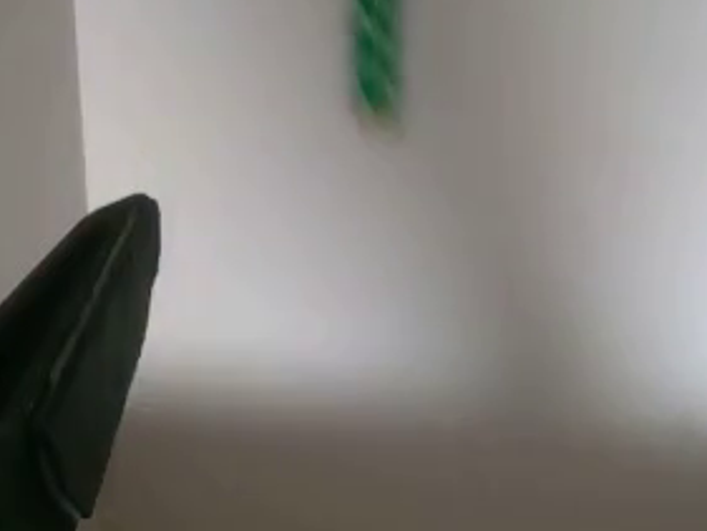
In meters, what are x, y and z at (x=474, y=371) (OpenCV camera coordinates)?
(0.044, 0.038, 0.297)

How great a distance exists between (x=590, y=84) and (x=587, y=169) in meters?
0.028

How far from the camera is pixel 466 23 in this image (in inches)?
9.84

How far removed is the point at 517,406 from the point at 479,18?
139 millimetres

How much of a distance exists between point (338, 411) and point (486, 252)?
0.269ft

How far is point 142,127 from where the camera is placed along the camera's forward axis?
0.896 ft

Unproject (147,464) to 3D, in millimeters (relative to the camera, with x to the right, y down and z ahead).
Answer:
(-77, 75, 320)

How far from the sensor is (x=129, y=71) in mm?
267

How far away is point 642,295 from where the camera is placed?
0.278 m

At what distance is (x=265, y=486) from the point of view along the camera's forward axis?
31.7 centimetres

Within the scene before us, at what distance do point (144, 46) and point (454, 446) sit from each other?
0.176 meters

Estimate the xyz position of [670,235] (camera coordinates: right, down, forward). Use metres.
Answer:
(0.106, -0.010, 0.269)

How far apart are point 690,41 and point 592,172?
0.164 feet

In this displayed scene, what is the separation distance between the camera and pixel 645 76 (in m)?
0.251

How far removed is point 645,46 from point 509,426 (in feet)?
0.467

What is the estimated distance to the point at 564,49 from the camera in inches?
9.85

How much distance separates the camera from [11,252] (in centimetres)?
23.6

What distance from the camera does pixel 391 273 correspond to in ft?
0.937
